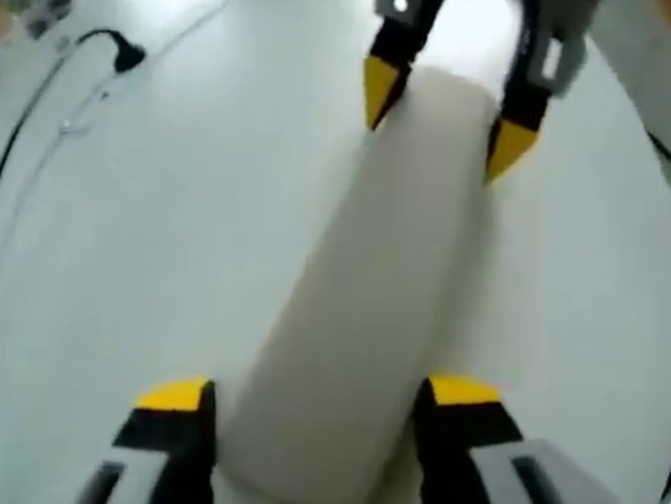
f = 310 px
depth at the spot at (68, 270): 13.2cm
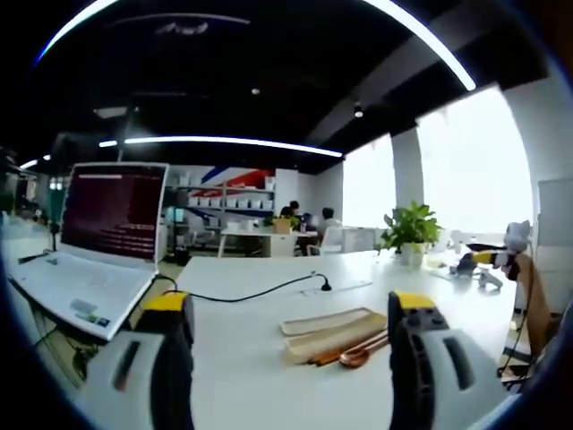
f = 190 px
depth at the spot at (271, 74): 204.1cm
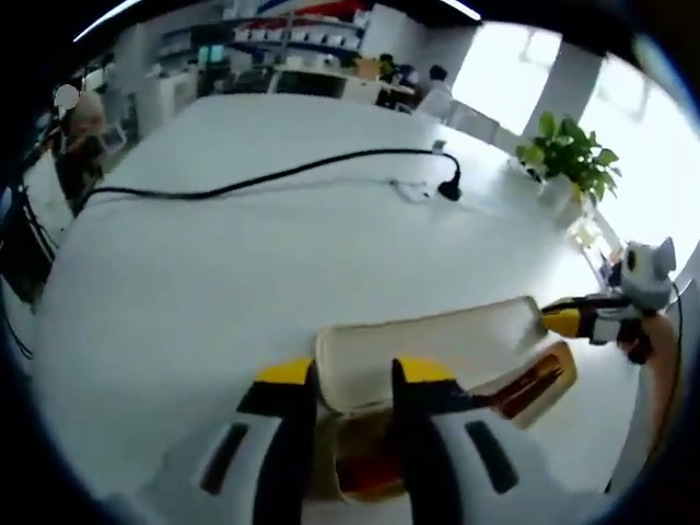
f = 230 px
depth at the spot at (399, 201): 25.6cm
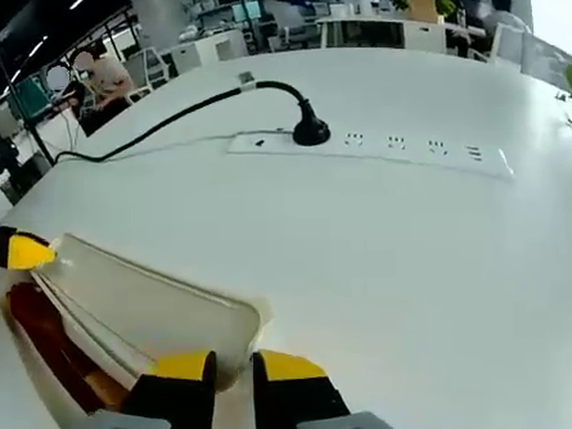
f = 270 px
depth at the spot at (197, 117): 38.0cm
